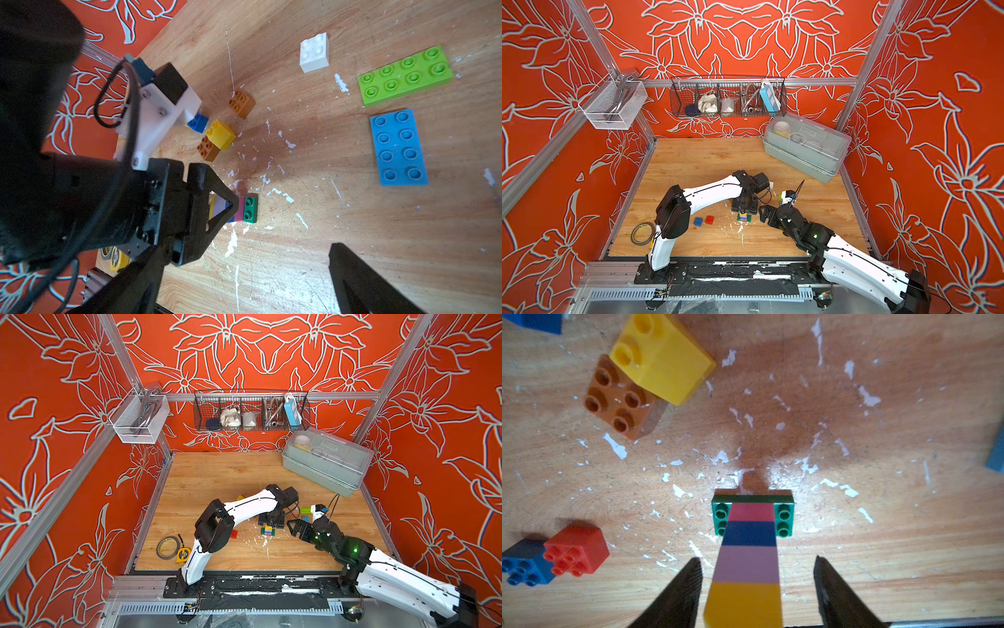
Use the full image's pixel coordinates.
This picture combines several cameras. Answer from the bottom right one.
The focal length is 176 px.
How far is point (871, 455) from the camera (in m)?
0.125
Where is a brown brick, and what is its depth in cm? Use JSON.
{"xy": [618, 398], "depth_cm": 9.6}
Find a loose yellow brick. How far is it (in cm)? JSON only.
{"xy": [662, 357], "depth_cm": 8.2}
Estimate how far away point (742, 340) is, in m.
0.101
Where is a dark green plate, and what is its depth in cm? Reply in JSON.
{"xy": [784, 520], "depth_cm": 13.7}
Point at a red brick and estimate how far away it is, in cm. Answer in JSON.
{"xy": [575, 550], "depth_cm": 14.5}
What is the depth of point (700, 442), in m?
0.125
